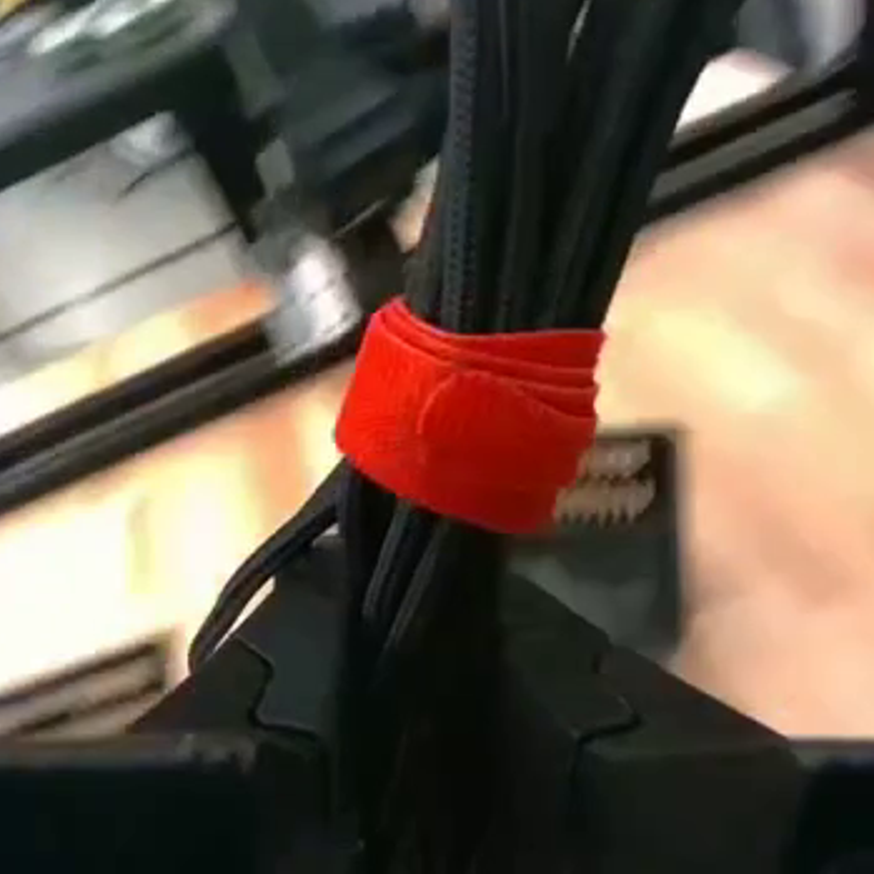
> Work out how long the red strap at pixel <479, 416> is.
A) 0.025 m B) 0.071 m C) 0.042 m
A
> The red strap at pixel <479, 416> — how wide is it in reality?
0.018 m
